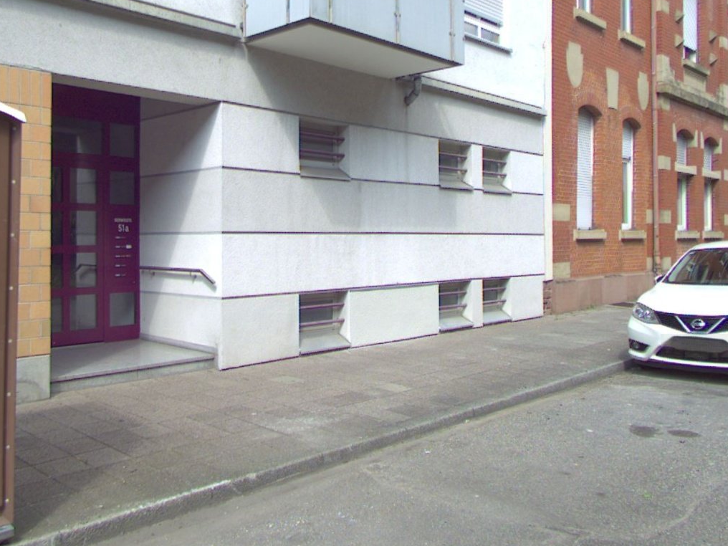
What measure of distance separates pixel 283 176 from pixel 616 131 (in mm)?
9730

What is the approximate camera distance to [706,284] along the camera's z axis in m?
9.06

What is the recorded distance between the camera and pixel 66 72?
5978 millimetres

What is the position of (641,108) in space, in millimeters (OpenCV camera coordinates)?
(5961, -3506, 16806)

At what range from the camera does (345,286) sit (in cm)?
911

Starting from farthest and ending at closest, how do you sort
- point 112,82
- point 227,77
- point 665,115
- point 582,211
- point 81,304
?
point 665,115 → point 582,211 → point 81,304 → point 227,77 → point 112,82

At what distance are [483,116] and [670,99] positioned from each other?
7916mm

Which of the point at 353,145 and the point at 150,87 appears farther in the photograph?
the point at 353,145

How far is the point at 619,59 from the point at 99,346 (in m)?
12.7

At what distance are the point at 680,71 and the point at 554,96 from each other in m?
6.50

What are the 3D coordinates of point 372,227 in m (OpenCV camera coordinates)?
(0.08, -0.58, 9.54)

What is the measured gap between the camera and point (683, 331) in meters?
8.50

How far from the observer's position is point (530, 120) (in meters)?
12.9

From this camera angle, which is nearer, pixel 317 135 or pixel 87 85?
pixel 87 85

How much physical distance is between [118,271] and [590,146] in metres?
10.6

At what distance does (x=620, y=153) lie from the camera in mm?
15992

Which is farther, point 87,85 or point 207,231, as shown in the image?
point 207,231

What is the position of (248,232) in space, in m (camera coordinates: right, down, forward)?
(-1.28, -0.43, 7.81)

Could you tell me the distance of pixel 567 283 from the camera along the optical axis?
13.9 metres

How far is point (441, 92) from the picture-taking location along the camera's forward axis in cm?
1073

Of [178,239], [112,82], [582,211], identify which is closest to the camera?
[112,82]

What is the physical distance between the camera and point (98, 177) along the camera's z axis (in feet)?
26.1

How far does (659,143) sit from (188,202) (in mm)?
13165
